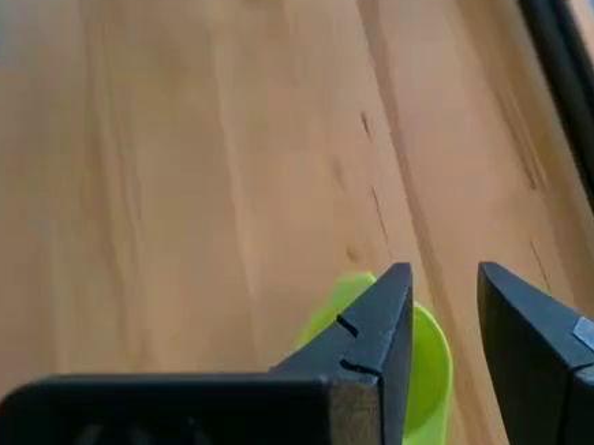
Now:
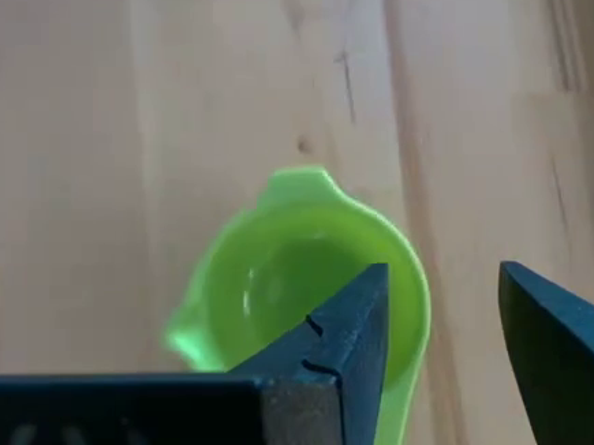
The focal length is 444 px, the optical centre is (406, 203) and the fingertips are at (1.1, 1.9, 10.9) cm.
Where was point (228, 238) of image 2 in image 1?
[316, 326]
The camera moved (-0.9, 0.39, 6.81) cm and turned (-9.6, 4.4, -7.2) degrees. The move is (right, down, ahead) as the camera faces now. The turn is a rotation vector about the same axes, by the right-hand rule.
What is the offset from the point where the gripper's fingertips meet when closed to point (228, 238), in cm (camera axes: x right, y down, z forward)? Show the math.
Match in image 1: (316, 326)
Lens distortion: small
Corrected for the turn = (316, 326) rotated by (9.6, -4.4, 7.2) degrees = (273, 236)
Shift in x = 273 - 228 = 45 px
Pixels from centre = 273 - 406 = -133 px
Depth = (focal length · move right - pixels from centre · move ahead) / shift = (444 · (-0.9) - (-133) · 6.81) / 45 = (-399.6 - (-905.73)) / 45 = 506.13 / 45 = 11.2 cm
Right of the camera = (x - centre x) · depth / focal length = (228 - 406) · 11.2 / 444 = -4.5 cm
Down from the camera = (y - centre y) · depth / focal length = (238 - 203) · 11.2 / 444 = 0.9 cm
From the fingertips = (right, down, depth) - fingertips = (-4.5, 0.9, 11.2) - (1.1, 1.9, 10.9) = (-5.6, -1.0, 0.3) cm
Between the fingers? no
